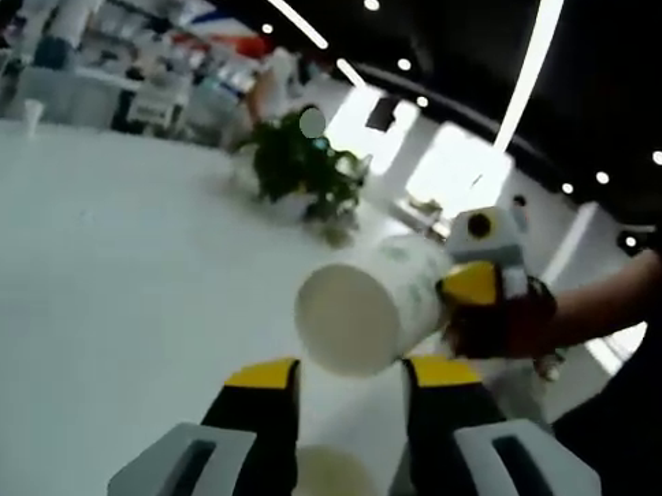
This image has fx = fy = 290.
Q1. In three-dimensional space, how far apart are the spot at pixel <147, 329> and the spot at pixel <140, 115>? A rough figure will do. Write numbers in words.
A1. One hundred eight inches.

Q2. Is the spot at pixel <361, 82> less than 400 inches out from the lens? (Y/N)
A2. Y.

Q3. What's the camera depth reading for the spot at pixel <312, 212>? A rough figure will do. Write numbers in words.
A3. Thirty-six inches.

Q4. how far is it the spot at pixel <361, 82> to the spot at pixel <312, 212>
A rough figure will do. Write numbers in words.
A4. Two hundred six inches.

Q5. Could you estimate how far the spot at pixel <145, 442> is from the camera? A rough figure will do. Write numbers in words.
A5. Seven inches.

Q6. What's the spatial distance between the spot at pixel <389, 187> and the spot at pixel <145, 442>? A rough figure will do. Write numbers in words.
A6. Two hundred six inches.

